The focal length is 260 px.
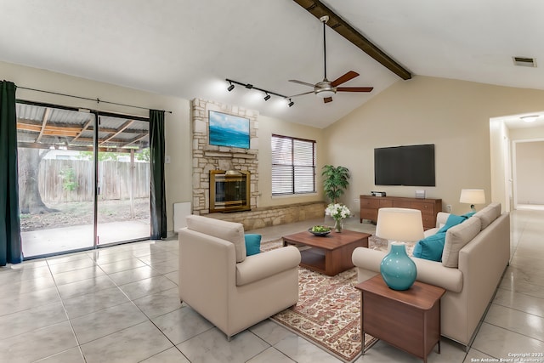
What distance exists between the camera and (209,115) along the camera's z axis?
587 cm

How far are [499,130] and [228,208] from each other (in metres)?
7.17

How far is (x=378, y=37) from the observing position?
183 inches

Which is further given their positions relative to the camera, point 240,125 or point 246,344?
point 240,125

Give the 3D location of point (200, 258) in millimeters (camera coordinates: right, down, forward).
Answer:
(-636, 677, 2330)

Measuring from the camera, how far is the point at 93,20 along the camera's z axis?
11.4 feet

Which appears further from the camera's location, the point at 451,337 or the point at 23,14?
the point at 23,14

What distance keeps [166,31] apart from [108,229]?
361 centimetres

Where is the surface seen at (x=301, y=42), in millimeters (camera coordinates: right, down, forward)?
(536, -2535, 4816)

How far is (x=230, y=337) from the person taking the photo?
2.09m

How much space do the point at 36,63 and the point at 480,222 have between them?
618cm

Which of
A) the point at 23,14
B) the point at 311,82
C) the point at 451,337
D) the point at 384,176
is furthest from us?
the point at 384,176

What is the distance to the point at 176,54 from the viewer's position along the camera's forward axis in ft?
14.4

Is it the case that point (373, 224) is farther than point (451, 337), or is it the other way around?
point (373, 224)

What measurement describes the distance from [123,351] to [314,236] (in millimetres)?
2688

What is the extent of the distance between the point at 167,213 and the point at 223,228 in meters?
3.72

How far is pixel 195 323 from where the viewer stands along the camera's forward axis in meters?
2.35

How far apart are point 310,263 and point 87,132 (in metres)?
4.44

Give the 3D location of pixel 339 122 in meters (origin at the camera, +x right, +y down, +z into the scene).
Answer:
(2.12, -1.84, 8.27)

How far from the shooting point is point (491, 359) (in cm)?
184

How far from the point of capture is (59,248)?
4426 millimetres

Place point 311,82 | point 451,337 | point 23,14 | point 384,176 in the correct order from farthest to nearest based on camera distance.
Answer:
point 384,176
point 311,82
point 23,14
point 451,337

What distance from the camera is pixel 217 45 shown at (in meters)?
4.37
